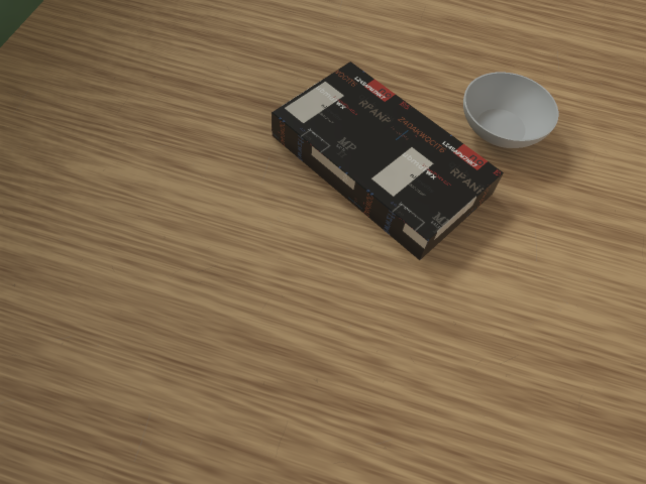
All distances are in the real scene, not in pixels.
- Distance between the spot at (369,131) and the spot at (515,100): 0.166 metres
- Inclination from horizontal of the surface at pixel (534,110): 50 degrees
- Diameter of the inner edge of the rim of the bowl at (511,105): 0.086 metres
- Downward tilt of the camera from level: 58 degrees
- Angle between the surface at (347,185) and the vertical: 0 degrees
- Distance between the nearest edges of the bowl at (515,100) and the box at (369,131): 0.025 metres
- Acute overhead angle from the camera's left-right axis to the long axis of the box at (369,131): 46 degrees
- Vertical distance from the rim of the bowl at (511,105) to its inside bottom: 0.029 metres
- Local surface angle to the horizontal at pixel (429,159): 0 degrees
